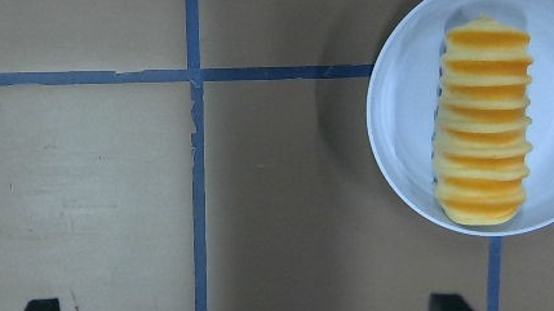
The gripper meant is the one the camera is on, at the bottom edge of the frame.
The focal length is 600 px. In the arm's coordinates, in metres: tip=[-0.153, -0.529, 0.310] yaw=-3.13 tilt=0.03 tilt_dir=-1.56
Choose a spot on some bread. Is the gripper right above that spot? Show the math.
Bread: pixel (482, 146)
Spot straight below the gripper: (213, 134)
Offset right in the image ~ 0.192 m
Offset up in the image ~ -0.007 m
Image right, in the arm's axes = (cos(yaw), sin(yaw)) = (cos(-3.13), sin(-3.13)) = (-1.000, -0.012)
Image up, in the arm's axes = (-sin(yaw), cos(yaw)) = (0.012, -1.000)
Move = offset right * image right + offset up * image up = 0.192 * (-1.000, -0.012) + (-0.007) * (0.012, -1.000) = (-0.192, 0.005) m
Target = tip + move = (-0.153, -0.529) + (-0.192, 0.005) = (-0.345, -0.524) m
Distance to move = sqrt((-0.192)**2 + 0.005**2) = 0.192 m
Lined up (within 0.02 m)? 0.192 >= 0.02, so no
